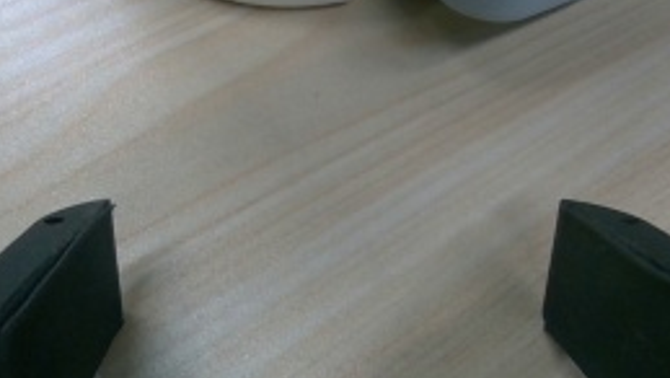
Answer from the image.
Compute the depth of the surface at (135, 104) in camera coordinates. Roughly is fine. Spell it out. one hundred thirty-one millimetres
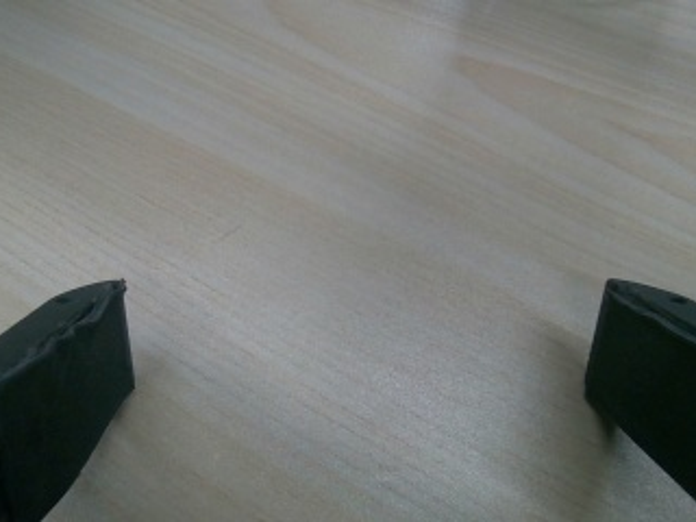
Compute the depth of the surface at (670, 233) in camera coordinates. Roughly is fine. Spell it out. one hundred twenty-one millimetres
